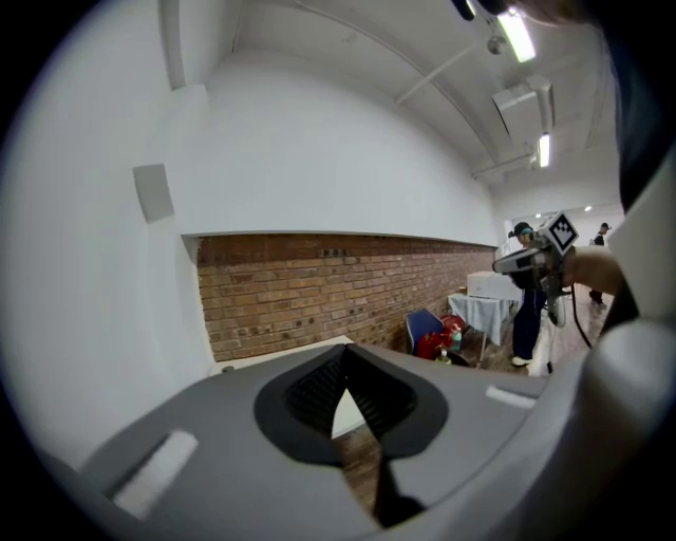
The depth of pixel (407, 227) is 3.8 ft.
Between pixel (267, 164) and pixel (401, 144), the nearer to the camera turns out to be pixel (267, 164).
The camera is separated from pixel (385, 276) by 4.0 ft.
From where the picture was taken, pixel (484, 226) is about 7.9 ft away.
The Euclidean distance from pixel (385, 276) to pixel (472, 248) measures 7.3 ft.
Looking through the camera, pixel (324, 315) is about 3.2 ft away.
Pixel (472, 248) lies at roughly 7.5 ft from the camera.
